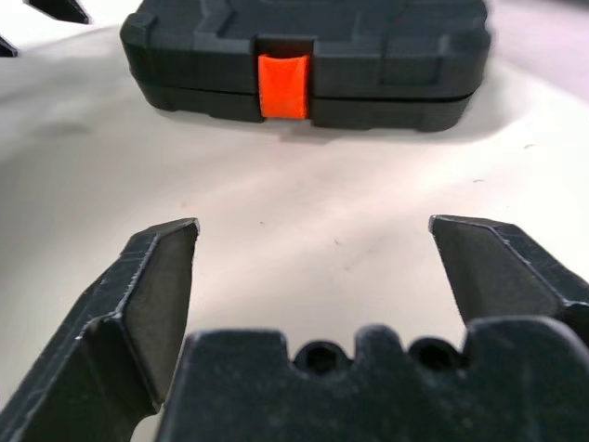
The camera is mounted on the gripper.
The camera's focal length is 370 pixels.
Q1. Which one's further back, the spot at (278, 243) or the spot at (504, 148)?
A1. the spot at (504, 148)

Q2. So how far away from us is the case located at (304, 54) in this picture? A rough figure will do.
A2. 20 centimetres

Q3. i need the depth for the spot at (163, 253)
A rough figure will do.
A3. 7 centimetres

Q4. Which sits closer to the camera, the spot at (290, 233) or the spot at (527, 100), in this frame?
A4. the spot at (290, 233)

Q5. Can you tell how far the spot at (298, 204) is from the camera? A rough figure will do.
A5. 19 centimetres

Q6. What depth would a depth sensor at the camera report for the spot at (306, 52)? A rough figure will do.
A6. 20 centimetres

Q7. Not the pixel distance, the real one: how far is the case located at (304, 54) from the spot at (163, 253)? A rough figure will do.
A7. 16 centimetres

